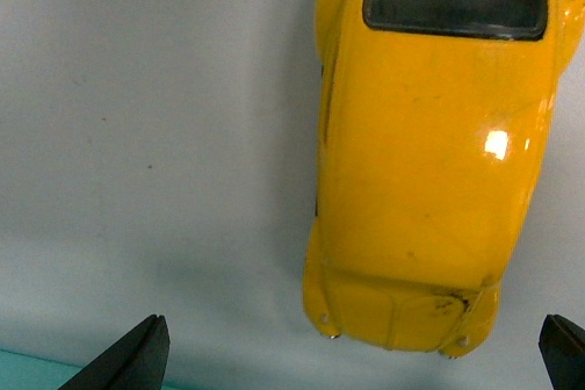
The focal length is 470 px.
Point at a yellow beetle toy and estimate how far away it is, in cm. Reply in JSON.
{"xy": [448, 37], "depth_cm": 6.7}
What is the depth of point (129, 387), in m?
0.082
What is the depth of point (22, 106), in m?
0.131
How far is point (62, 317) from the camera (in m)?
0.174
